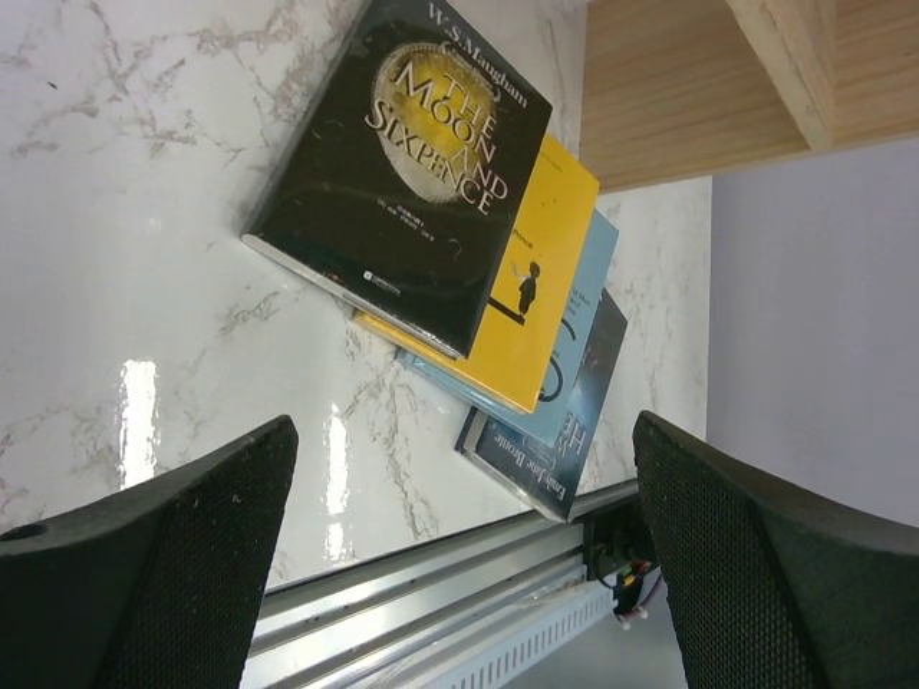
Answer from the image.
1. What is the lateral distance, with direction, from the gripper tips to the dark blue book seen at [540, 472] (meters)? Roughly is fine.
0.06 meters to the right
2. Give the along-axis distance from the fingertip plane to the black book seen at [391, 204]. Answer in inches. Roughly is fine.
8 inches
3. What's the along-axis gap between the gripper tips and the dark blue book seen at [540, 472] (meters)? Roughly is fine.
0.14 meters
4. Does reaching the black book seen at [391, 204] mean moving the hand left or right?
left
